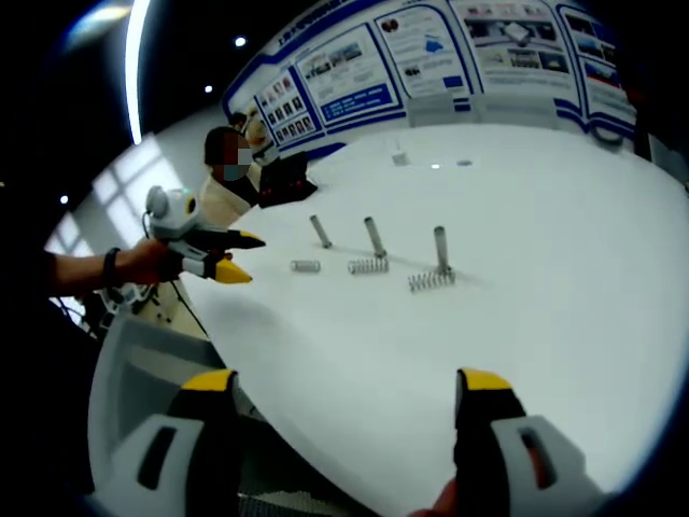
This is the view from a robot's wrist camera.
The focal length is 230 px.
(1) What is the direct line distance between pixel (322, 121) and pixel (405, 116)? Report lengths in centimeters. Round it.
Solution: 115 cm
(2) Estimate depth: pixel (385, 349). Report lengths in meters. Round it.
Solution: 0.20 m
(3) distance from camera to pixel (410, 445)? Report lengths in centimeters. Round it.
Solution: 13 cm
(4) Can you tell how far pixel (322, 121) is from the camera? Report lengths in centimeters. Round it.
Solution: 249 cm
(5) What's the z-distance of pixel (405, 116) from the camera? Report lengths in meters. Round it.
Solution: 1.89 m
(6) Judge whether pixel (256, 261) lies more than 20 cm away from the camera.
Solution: Yep
